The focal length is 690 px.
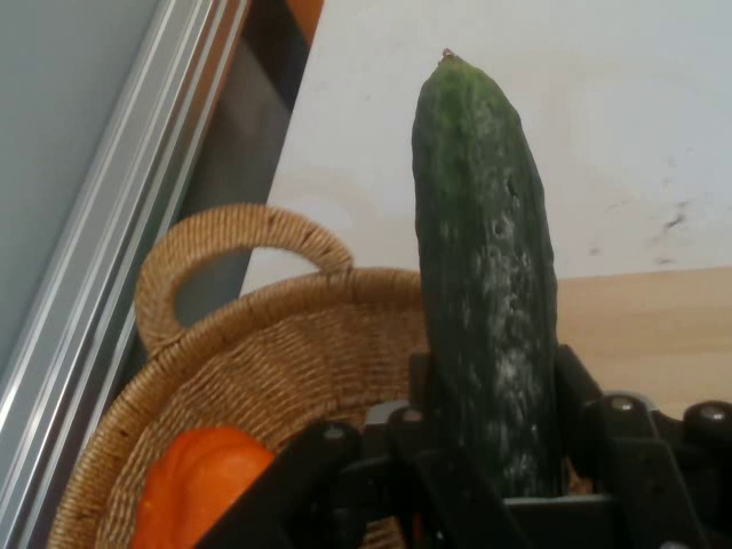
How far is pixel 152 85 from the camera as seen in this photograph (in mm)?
565

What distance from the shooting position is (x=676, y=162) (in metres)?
0.41

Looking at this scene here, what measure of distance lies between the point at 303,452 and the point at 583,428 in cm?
6.0

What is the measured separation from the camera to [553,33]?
480 mm

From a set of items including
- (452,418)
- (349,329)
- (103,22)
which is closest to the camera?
(452,418)

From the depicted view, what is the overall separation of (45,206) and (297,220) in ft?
0.87

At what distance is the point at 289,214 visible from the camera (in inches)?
12.34

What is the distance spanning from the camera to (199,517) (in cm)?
28.9

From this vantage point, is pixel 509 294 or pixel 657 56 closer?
pixel 509 294

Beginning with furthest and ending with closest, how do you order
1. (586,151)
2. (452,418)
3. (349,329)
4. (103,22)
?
1. (103,22)
2. (586,151)
3. (349,329)
4. (452,418)

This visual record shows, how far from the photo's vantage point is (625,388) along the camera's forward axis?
34.7 cm

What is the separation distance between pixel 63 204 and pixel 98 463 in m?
0.25

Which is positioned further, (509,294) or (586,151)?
(586,151)

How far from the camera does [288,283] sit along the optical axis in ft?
1.09

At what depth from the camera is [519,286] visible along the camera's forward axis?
0.16m

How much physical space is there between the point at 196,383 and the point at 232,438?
1.54 inches

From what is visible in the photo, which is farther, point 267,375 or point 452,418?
point 267,375

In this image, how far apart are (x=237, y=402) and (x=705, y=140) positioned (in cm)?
30.8

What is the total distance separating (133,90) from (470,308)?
0.48 metres

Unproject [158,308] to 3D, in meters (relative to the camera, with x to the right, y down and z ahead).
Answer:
(-0.099, 0.016, 0.329)

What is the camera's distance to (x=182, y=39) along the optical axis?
1.927ft

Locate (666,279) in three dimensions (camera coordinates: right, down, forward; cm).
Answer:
(15.7, 0.3, 36.6)

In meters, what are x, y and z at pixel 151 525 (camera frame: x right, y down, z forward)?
(-0.094, 0.110, 0.304)
